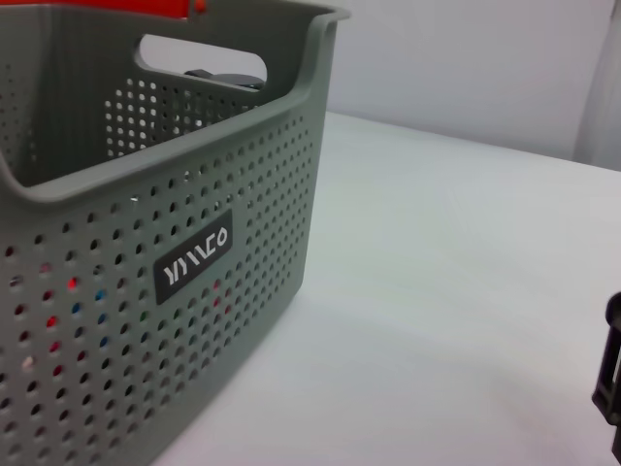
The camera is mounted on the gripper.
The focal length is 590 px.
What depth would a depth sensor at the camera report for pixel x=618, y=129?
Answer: 0.747 m.
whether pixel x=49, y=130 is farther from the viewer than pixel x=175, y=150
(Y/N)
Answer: Y.
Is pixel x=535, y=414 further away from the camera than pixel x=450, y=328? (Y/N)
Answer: N.
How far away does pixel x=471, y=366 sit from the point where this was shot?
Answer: 0.370 m.
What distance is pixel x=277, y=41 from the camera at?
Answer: 0.391 m.
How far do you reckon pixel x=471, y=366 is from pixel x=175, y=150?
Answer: 0.245 m.
